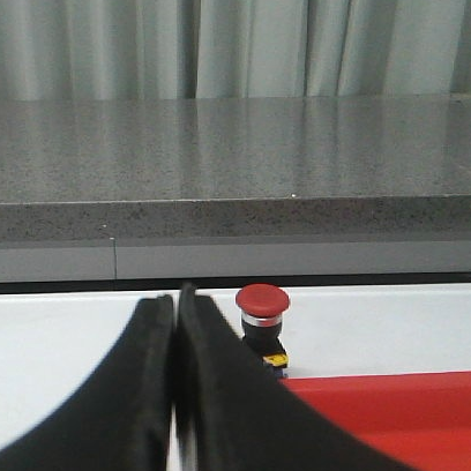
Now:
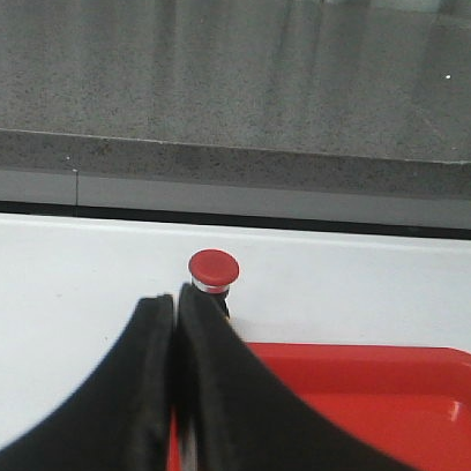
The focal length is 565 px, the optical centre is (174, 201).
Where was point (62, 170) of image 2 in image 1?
[100, 239]
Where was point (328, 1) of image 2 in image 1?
[341, 94]
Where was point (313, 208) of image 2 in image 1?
[359, 260]
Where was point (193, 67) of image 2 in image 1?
[219, 147]
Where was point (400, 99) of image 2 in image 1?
[428, 153]
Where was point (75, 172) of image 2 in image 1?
[113, 241]
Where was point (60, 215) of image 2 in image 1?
[100, 290]
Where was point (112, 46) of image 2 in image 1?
[140, 140]
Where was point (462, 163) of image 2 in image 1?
out of view
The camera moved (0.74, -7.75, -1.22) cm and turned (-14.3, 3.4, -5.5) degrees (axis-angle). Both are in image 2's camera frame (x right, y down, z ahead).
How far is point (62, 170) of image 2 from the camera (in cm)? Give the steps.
Match in image 1: (100, 239)
Lens distortion: small
Without the rotation = (100, 239) rotated by (14.3, -3.4, 5.5) degrees = (67, 87)
Shift in y = 87 − 170 = -83 px
Pixels from centre = 87 − 201 = -114 px
Depth = (focal length × move down − pixels from centre × move ahead) ÷ shift = (565 × (-7.75) − (-114) × (-1.22)) ÷ (-83) = (-4378.75 − 139.08) ÷ (-83) = -4517.83 ÷ (-83) = 54.4 cm
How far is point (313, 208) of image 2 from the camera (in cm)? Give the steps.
Match in image 1: (359, 260)
Lens distortion: small
Without the rotation = (359, 260) rotated by (14.3, -3.4, 5.5) degrees = (323, 134)
Shift in y = 134 − 208 = -74 px
Pixels from centre = 134 − 201 = -67 px
Depth = (focal length × move down − pixels from centre × move ahead) ÷ shift = (565 × (-7.75) − (-67) × (-1.22)) ÷ (-74) = (-4378.75 − 81.74) ÷ (-74) = -4460.49 ÷ (-74) = 60.3 cm
